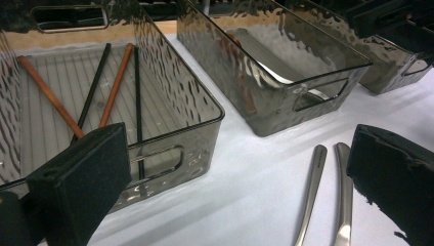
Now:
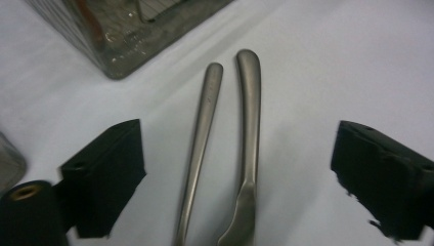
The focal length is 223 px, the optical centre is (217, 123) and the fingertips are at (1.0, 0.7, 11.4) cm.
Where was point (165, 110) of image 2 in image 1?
[288, 163]
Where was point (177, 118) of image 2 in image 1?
[296, 171]
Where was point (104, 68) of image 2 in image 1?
[253, 127]
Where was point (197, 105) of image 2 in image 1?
[309, 166]
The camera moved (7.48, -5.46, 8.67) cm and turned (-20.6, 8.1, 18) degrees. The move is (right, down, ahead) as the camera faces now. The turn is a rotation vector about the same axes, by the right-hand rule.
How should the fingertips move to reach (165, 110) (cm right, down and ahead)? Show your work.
Same point in image 1: (288, 163)
Lens distortion: small
Corrected for the turn = (288, 163) rotated by (20.6, -8.1, -18) degrees = (252, 64)
Shift in x = 252 - 165 = 87 px
Pixels from centre = 252 - 217 = 35 px
Depth = (focal length * move right - pixels from centre * move ahead) / shift = (223 * 7.48 - 35 * 8.67) / 87 = (1668.04 - 303.45) / 87 = 1364.59 / 87 = 15.7 cm
Right of the camera = (x - centre x) * depth / focal length = (165 - 217) * 15.7 / 223 = -3.7 cm
Down from the camera = (y - centre y) * depth / focal length = (110 - 123) * 15.7 / 223 = -0.9 cm
From the fingertips = (right, down, depth) - fingertips = (-3.7, -0.9, 15.7) - (1.0, 0.7, 11.4) = (-4.7, -1.6, 4.3) cm
Would closing now pinch that exact spot? no
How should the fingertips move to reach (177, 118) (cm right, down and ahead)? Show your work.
Same point in image 1: (296, 171)
Lens distortion: small
Corrected for the turn = (296, 171) rotated by (20.6, -8.1, -18) degrees = (261, 70)
Shift in x = 261 - 177 = 84 px
Pixels from centre = 261 - 217 = 44 px
Depth = (focal length * move right - pixels from centre * move ahead) / shift = (223 * 7.48 - 44 * 8.67) / 84 = (1668.04 - 381.48) / 84 = 1286.56 / 84 = 15.3 cm
Right of the camera = (x - centre x) * depth / focal length = (177 - 217) * 15.3 / 223 = -2.7 cm
Down from the camera = (y - centre y) * depth / focal length = (118 - 123) * 15.3 / 223 = -0.3 cm
From the fingertips = (right, down, depth) - fingertips = (-2.7, -0.3, 15.3) - (1.0, 0.7, 11.4) = (-3.7, -1.0, 3.9) cm
Would closing now pinch that exact spot? no
